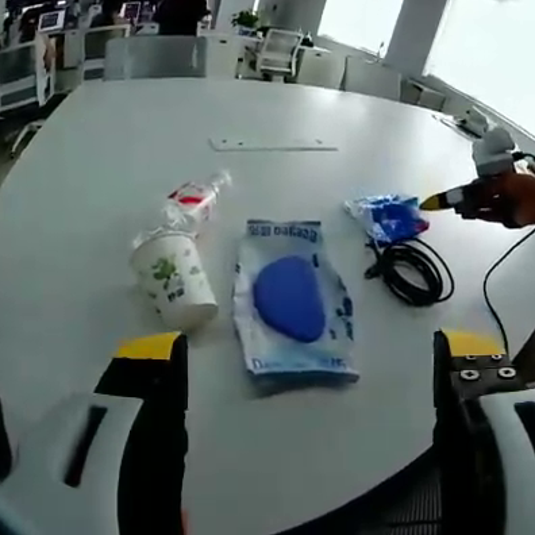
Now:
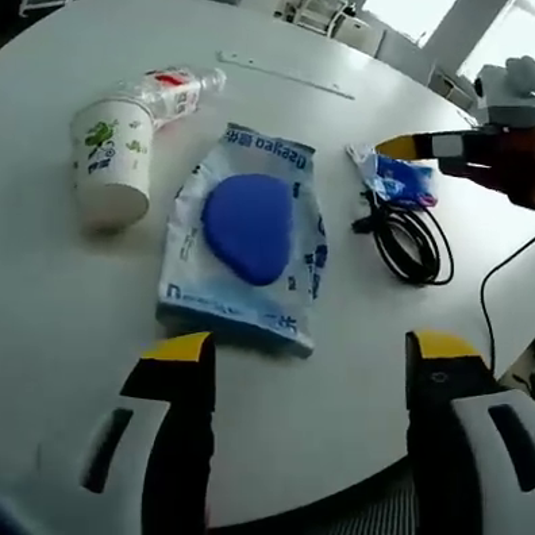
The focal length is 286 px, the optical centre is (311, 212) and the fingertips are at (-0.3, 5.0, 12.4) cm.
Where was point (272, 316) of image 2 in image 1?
[326, 361]
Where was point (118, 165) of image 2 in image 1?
[190, 290]
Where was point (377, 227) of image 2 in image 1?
[385, 271]
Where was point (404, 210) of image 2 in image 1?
[403, 246]
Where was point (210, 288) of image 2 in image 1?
[279, 354]
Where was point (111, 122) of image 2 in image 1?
[169, 256]
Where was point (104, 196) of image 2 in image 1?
[185, 313]
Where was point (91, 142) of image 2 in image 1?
[159, 276]
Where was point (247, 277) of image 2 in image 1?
[301, 338]
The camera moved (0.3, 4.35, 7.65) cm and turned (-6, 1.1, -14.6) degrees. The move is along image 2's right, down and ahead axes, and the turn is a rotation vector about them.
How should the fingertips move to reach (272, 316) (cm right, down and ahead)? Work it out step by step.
Same point in image 1: (326, 361)
Lens distortion: noticeable, but triangulation still works here
Corrected for the turn = (326, 361) rotated by (6, -1.1, 14.6) degrees = (287, 323)
Parallax in x = 287 - 272 = 15 px
Pixels from centre = 287 - 311 = -24 px
Depth = (focal length * move right - pixels from centre * move ahead) / parallax = (286 * 0.3 - (-24) * 7.65) / 15 = (85.8 - (-183.6)) / 15 = 269.4 / 15 = 18.0 cm
Right of the camera ~ -2.5 cm
Down from the camera ~ 7.0 cm
From the fingertips = (right, down, depth) - fingertips = (-2.5, 7.0, 18.0) - (-0.3, 5.0, 12.4) = (-2.2, 2.0, 5.6) cm
Is that point where the fingertips would close? no
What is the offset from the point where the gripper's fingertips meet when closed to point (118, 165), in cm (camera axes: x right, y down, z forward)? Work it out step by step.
Same point in image 1: (190, 290)
Lens distortion: too large to triangulate
Depth by eye ~ 14.6 cm
Right of the camera ~ -11.9 cm
Down from the camera ~ -2.9 cm
From the fingertips = (right, down, depth) - fingertips = (-11.9, -2.9, 14.6) - (-0.3, 5.0, 12.4) = (-11.6, -7.9, 2.2) cm
Is that point where the fingertips would close? no
